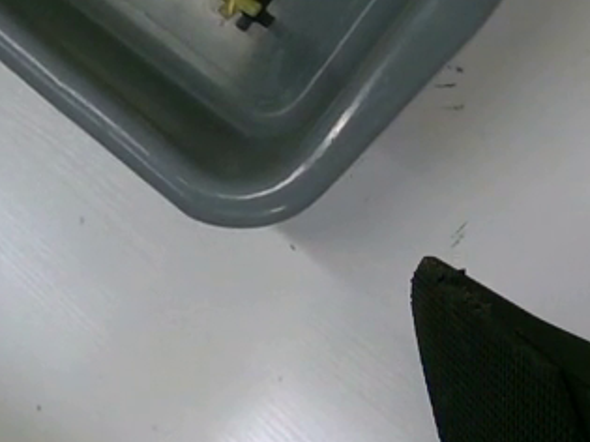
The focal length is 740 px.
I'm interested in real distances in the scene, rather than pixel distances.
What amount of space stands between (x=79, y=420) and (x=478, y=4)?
0.36 meters

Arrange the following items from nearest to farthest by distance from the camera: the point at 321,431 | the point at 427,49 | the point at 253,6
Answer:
the point at 427,49, the point at 253,6, the point at 321,431

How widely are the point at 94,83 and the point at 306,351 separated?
224 mm

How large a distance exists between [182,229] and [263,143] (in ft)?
0.26

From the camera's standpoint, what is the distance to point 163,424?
47.4 centimetres

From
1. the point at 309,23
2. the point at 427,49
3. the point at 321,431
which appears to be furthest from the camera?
the point at 321,431

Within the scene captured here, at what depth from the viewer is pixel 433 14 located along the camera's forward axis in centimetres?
29.1

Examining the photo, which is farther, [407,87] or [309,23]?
[309,23]

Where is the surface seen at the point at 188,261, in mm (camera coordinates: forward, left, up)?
(460, 68, -25)

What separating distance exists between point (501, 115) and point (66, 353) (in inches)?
12.15

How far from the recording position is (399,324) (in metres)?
0.46

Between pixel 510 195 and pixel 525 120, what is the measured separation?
4.4 cm

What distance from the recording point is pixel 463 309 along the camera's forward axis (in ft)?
0.39

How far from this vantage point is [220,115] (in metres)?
0.43

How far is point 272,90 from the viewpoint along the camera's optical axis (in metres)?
0.44

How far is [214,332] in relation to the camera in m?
0.46

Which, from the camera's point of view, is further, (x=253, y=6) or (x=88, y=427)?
(x=88, y=427)

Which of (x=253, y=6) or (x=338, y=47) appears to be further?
(x=338, y=47)

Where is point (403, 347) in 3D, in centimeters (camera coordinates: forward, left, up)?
(45.7, -6.4, -7.6)

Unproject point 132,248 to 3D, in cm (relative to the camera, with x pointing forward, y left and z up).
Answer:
(46.2, 10.4, -1.7)

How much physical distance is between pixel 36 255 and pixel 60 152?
0.228 feet

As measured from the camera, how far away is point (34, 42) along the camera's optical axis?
1.017 ft

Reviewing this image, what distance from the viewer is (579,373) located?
0.297 feet
